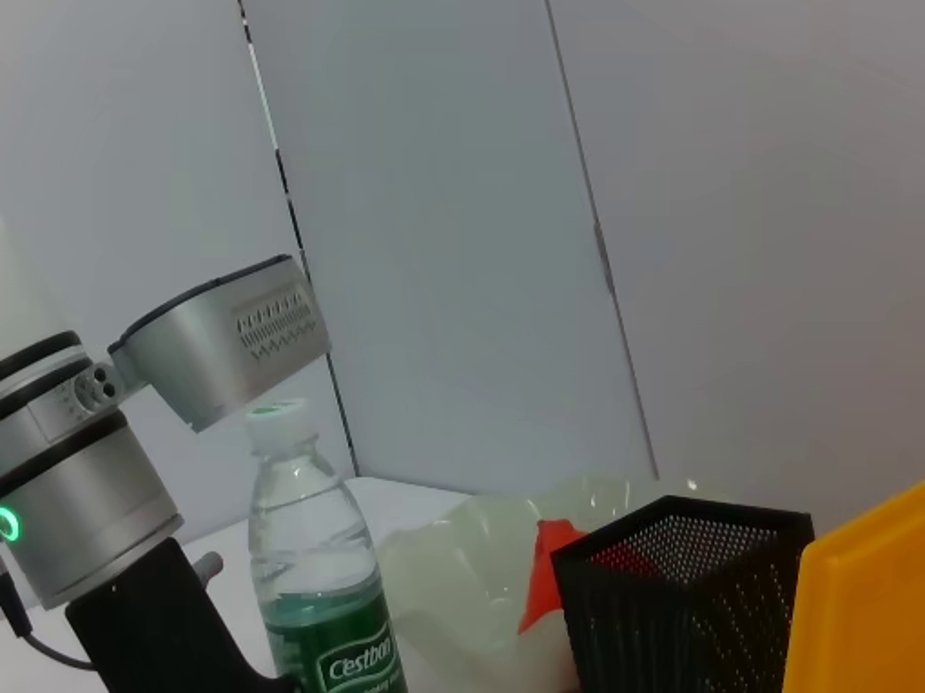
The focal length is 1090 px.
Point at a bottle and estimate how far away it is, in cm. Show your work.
Location: (311, 543)
Edges: (252, 568), (370, 540)
Size in pixels = √((370 - 252)² + (568 - 540)²) = 121 px
Physical size ≈ 5.7 cm
Distance = focal length × physical size / size in pixels = 1090 × 5.7 / 121 = 51.3 cm
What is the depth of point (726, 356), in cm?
66.4
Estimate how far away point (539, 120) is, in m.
0.748
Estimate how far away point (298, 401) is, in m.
0.519
